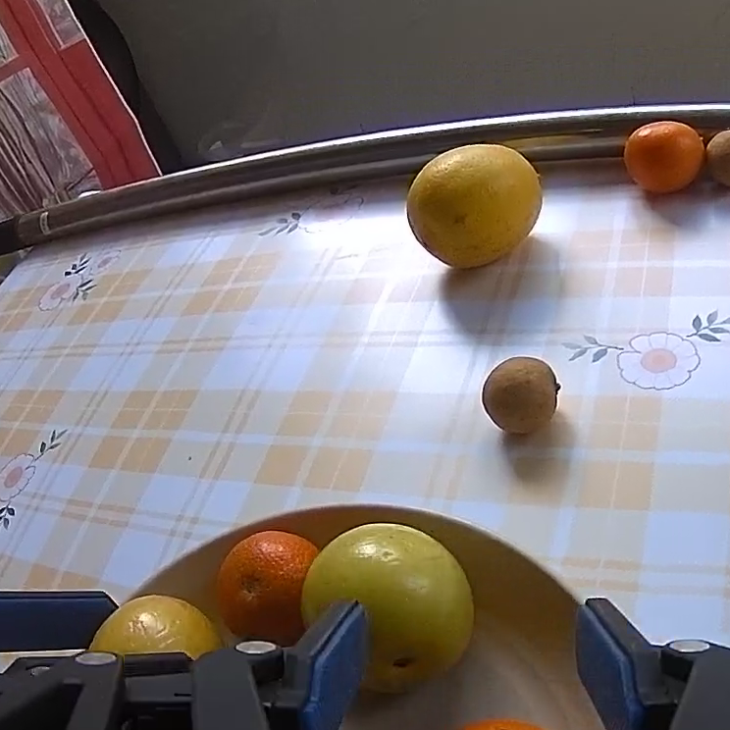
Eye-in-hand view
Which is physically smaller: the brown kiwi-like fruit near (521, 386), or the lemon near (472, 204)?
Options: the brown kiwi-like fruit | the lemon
the brown kiwi-like fruit
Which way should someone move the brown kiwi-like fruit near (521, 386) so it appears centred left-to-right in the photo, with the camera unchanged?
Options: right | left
left
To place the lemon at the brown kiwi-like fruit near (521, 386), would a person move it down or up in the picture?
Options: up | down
down
